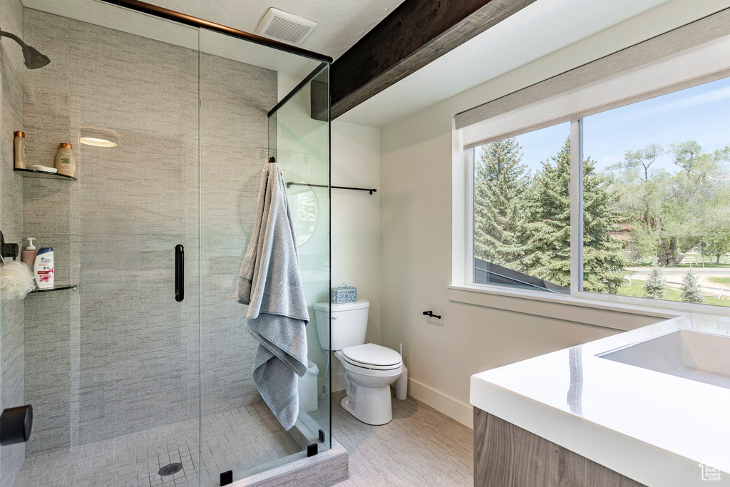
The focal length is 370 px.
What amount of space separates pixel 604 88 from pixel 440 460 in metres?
2.14

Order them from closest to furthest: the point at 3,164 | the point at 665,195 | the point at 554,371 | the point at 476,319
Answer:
the point at 554,371 < the point at 3,164 < the point at 665,195 < the point at 476,319

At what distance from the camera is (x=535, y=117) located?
7.09ft

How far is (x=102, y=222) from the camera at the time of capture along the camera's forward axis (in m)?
1.43

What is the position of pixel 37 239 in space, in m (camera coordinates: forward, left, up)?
(1.32, 1.17, 0.01)

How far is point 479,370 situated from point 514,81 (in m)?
1.81

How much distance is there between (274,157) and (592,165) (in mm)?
1691

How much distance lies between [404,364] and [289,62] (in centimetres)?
233

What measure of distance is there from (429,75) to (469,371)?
193 cm

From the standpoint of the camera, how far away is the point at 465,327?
250cm

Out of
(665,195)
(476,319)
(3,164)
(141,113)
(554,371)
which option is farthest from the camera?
(476,319)

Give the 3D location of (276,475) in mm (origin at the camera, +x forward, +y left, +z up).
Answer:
(1687, 405, -1062)

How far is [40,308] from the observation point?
1340 mm

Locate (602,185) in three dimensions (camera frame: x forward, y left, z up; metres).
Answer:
(1.97, -1.27, 0.31)

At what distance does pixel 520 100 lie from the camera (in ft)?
7.17

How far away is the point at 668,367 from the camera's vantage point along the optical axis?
1.10 metres

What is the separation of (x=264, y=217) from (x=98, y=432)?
1.05 meters

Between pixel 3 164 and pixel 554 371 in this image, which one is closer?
pixel 554 371

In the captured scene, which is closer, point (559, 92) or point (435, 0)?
point (435, 0)

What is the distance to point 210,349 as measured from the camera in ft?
5.26

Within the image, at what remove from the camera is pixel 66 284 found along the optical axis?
1377 mm

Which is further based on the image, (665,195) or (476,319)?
(476,319)

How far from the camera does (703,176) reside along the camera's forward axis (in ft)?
5.31
